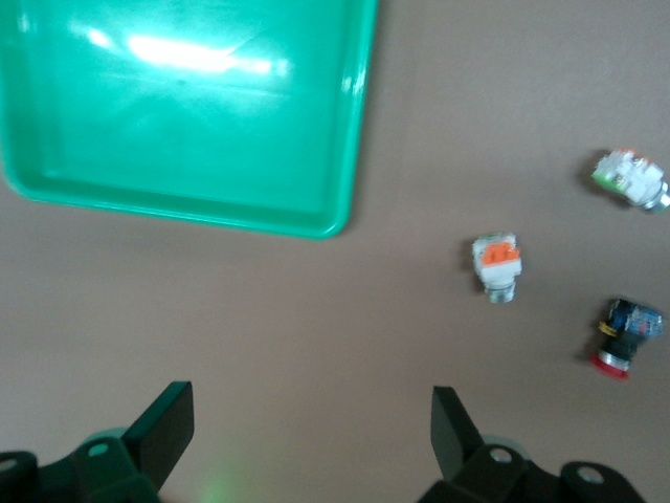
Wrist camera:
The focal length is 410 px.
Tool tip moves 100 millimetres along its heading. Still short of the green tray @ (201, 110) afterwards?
Yes.
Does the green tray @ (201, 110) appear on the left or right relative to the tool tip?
That's left.
